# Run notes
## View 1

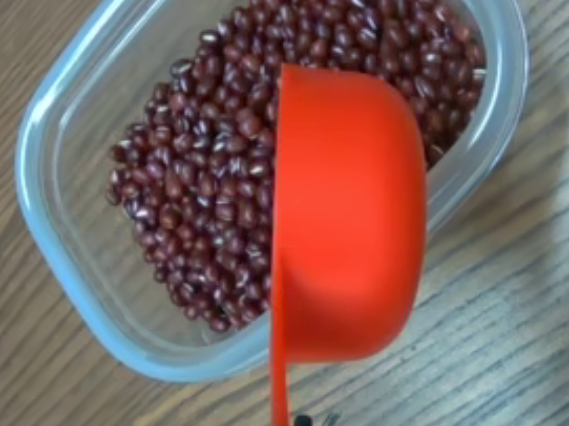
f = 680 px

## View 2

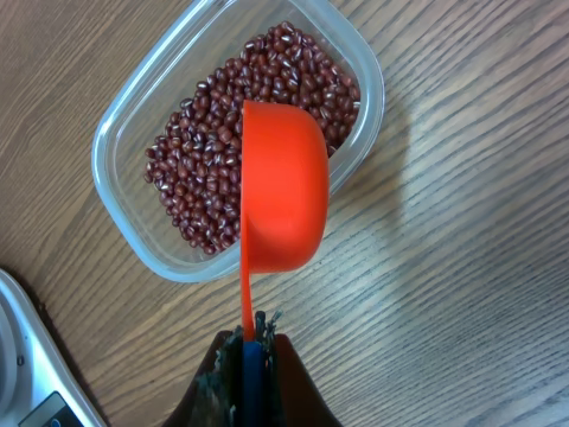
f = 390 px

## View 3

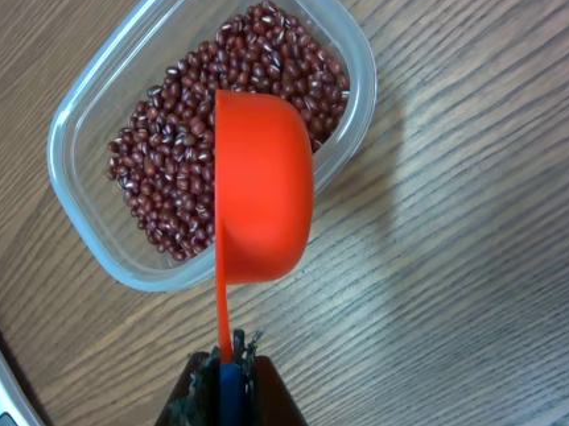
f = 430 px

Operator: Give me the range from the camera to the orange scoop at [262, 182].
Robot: About 11.3 cm.
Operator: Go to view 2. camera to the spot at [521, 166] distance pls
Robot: About 21.2 cm.
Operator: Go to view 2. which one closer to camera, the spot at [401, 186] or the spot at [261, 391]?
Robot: The spot at [261, 391].
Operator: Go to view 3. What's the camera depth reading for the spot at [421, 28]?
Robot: About 22.8 cm.
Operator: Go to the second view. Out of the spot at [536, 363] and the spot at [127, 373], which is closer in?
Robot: The spot at [536, 363].
